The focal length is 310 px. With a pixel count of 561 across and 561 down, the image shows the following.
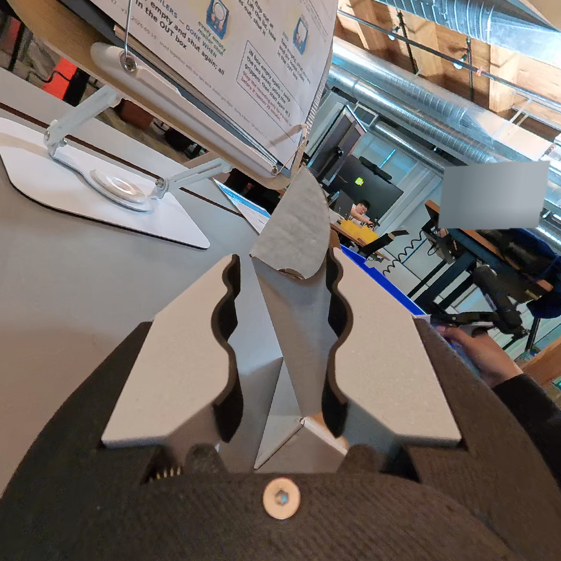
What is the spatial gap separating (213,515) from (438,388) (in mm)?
55

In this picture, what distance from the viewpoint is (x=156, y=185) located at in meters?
0.449

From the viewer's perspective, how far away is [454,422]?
0.064m

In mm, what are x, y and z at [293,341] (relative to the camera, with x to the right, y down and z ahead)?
(7, 32, 161)

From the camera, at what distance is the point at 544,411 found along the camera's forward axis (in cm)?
41.9

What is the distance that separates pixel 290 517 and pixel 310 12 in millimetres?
481

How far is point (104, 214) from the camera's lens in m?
0.323

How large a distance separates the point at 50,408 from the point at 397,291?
0.664 meters

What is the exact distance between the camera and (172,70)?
0.260 meters

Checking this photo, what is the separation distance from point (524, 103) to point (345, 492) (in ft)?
19.148

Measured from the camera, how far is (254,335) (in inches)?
13.15

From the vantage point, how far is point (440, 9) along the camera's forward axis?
2.630m

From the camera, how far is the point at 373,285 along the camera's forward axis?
10.9 centimetres

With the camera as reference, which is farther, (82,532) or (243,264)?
(243,264)

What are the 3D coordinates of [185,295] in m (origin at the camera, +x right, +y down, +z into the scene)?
(-0.032, 0.005, 0.105)

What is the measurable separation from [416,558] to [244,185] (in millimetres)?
3168

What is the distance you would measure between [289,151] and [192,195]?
25.6 cm

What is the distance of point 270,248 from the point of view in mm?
144

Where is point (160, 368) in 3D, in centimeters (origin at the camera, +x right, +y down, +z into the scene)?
(-3.0, 2.2, 7.8)

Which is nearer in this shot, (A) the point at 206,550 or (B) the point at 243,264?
(A) the point at 206,550
